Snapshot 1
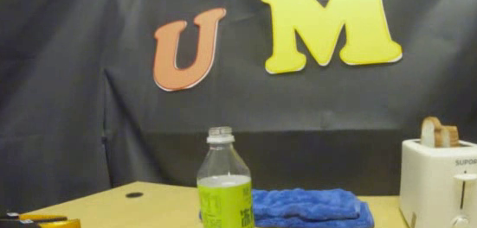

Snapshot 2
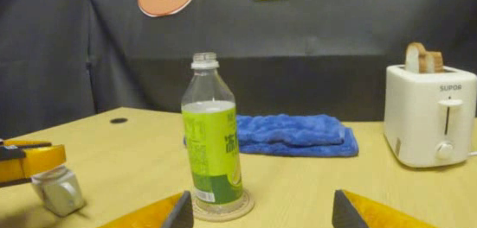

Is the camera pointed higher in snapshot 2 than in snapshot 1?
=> no
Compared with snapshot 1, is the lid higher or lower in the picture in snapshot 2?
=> higher
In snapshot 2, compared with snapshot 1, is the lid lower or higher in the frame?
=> higher
